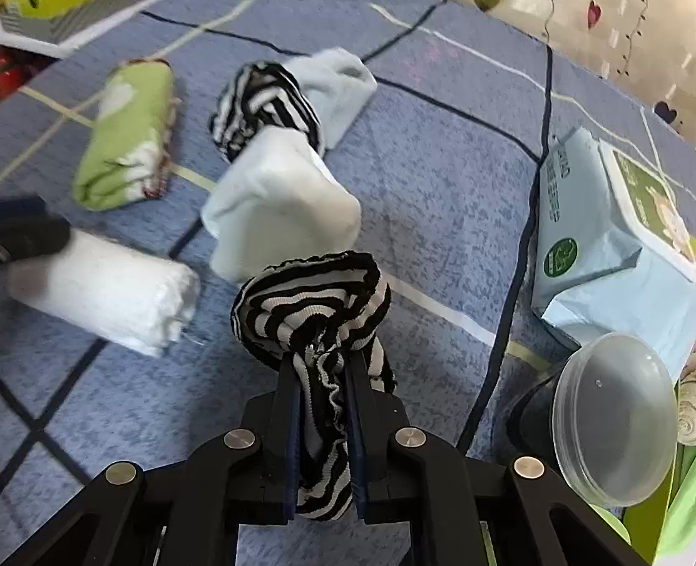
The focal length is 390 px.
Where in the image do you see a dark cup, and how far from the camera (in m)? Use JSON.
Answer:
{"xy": [613, 420], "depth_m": 0.112}

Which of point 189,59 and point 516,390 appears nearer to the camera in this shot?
point 516,390

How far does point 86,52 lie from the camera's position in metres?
0.257

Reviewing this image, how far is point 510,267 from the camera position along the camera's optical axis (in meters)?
0.205

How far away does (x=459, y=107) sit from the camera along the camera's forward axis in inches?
10.85

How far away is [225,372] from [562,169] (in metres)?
0.229

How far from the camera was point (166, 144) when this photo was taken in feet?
0.643

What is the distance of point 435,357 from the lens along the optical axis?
0.174 m

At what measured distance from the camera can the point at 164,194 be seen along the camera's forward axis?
0.192 m

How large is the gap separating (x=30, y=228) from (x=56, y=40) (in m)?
0.353

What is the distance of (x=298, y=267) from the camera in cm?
12.7

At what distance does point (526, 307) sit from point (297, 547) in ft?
0.536

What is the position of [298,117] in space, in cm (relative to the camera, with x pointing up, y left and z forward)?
(8.4, 2.4, 18.2)

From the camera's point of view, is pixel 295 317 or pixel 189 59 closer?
pixel 295 317

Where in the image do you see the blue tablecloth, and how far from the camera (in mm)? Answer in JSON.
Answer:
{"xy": [444, 151], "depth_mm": 246}

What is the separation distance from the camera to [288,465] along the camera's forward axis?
0.075m

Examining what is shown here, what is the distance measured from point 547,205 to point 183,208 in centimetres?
21.6

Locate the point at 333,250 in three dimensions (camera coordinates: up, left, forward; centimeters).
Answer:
(1.3, 0.6, 16.0)

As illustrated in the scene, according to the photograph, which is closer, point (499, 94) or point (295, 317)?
point (295, 317)
